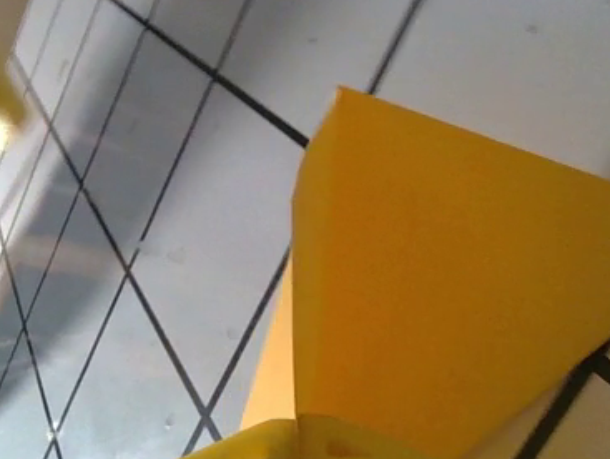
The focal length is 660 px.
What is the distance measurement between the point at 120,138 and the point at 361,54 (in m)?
0.18

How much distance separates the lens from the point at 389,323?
133mm

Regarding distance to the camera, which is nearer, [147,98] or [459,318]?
[459,318]

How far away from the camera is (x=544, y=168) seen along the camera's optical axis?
0.13 meters

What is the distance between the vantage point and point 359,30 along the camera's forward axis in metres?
0.21

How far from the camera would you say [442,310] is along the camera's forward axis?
134mm

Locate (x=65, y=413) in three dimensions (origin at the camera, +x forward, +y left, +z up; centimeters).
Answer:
(32.9, 12.1, -9.3)

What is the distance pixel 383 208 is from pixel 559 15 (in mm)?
67

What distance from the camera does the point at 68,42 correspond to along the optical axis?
46.7 cm

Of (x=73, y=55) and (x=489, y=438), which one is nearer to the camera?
(x=489, y=438)

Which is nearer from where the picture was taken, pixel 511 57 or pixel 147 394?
pixel 511 57

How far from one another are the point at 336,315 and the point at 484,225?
3.5 centimetres

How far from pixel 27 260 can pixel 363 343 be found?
359 mm

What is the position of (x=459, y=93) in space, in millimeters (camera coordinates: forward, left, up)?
(174, -41, 36)

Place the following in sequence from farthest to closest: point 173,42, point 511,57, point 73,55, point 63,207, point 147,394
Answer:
point 73,55
point 63,207
point 173,42
point 147,394
point 511,57

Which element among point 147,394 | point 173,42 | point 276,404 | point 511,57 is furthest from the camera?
point 173,42

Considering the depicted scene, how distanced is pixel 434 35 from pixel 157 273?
0.16 meters

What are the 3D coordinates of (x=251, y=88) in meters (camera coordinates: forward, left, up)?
(0.256, 0.021, 0.055)

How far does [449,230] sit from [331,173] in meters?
0.03

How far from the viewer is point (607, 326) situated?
0.13m

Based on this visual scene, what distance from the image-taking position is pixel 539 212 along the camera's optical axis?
13.1 cm

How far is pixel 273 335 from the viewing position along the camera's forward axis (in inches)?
8.31

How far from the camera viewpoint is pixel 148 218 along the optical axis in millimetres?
302
